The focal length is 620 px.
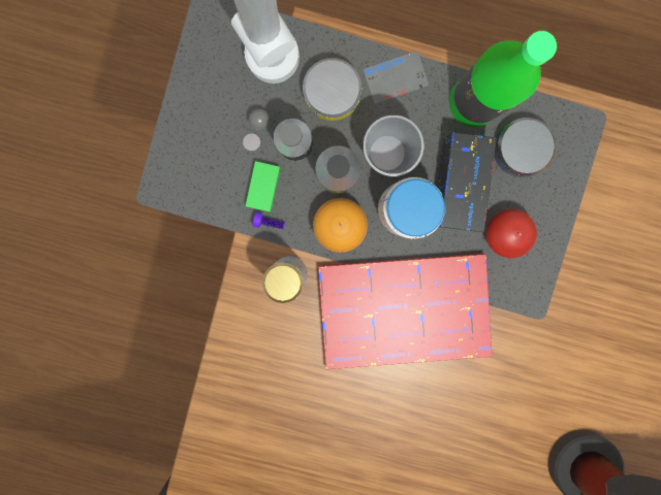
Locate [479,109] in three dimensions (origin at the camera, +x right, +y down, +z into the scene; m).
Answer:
(0.195, -0.180, 0.798)

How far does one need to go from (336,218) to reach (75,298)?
129.6cm

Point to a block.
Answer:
[262, 187]

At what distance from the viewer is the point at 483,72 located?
72.0 centimetres

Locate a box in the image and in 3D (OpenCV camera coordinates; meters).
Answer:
[405,310], at (0.111, 0.094, 0.909)

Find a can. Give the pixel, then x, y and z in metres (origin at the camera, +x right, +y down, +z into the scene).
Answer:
(285,279), at (-0.058, 0.042, 0.797)

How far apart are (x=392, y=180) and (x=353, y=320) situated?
217mm

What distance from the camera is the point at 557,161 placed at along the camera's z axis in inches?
36.21

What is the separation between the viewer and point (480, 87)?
733 millimetres

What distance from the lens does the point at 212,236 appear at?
6.117 ft

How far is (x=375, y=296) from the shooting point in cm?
90.8

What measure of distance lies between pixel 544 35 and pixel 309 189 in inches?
16.38

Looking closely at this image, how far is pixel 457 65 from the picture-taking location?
0.914 metres

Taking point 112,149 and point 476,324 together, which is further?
point 112,149

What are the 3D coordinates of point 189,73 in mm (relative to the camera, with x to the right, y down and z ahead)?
(-208, -257, 917)

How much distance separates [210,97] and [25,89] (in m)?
1.201

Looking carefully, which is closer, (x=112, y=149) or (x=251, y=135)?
(x=251, y=135)

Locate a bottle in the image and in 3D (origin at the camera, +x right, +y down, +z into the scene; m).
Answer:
[293,139], at (-0.048, -0.142, 0.810)

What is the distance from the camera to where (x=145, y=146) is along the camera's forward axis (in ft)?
6.076

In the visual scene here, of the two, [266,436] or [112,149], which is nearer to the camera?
[266,436]

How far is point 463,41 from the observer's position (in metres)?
1.830
